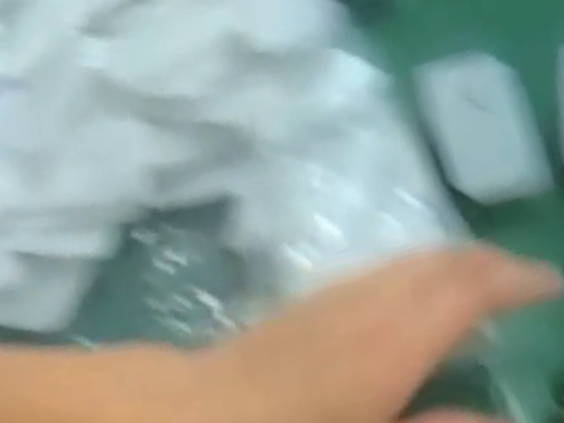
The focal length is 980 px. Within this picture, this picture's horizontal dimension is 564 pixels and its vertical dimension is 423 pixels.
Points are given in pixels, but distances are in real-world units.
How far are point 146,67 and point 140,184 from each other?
0.057 metres

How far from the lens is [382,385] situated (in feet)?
1.005

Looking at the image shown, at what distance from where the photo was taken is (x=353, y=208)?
420mm

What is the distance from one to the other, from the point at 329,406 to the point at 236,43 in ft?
0.740

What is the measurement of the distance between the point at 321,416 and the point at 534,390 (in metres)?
0.155

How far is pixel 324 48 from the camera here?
0.471 m

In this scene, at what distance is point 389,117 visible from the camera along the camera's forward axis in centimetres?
47.5

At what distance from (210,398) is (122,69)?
8.41 inches

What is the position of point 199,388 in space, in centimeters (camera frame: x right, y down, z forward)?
(-2.5, 5.3, 30.3)

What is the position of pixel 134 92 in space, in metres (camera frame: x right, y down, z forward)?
(-0.070, -0.057, 0.464)

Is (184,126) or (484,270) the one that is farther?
(184,126)

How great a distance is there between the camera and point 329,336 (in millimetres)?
306

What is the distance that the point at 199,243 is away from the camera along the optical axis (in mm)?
462

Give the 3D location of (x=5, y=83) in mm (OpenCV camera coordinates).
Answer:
(-126, -58, 447)

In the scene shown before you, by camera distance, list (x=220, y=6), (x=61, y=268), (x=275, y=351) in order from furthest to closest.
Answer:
(x=220, y=6) → (x=61, y=268) → (x=275, y=351)

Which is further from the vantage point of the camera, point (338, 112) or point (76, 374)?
point (338, 112)

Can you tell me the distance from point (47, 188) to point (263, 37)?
0.125 metres

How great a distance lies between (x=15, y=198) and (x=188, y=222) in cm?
7.8

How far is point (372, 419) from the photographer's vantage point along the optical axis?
305 mm

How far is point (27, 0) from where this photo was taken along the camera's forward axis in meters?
0.483

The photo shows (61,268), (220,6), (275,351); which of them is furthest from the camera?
(220,6)

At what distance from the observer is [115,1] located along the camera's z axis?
486 millimetres

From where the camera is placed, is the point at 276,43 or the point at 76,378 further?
the point at 276,43
